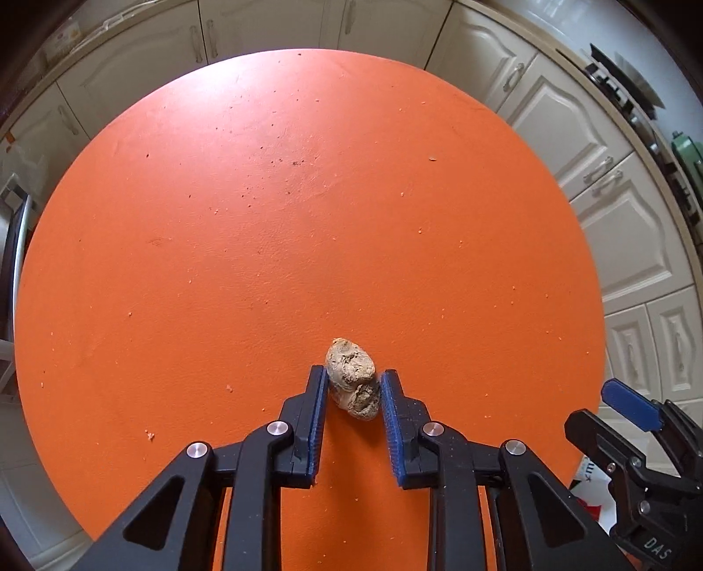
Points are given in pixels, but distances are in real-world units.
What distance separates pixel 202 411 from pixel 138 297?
0.328 feet

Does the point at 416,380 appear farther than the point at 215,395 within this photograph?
Yes

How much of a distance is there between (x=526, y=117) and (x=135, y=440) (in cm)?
108.3

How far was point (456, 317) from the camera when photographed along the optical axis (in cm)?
19.8

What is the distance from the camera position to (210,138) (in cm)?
20.3

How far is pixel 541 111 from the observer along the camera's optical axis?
1.666 feet

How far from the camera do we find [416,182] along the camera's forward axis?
0.721ft

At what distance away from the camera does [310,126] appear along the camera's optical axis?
22.1cm

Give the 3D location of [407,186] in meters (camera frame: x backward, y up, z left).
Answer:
(-0.217, 0.104, -0.047)

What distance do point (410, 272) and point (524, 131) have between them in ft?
2.792

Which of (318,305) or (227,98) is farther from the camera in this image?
(227,98)

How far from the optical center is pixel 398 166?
22.1cm

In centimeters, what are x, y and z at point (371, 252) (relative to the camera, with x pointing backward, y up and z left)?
(-19.9, 4.0, -1.5)

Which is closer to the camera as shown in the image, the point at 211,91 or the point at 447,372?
the point at 447,372

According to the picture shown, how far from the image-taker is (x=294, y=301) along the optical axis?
0.180 meters

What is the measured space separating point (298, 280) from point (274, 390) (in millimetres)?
75

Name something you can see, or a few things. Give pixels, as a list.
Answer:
- round orange table [286, 211]

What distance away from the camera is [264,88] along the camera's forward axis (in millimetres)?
230
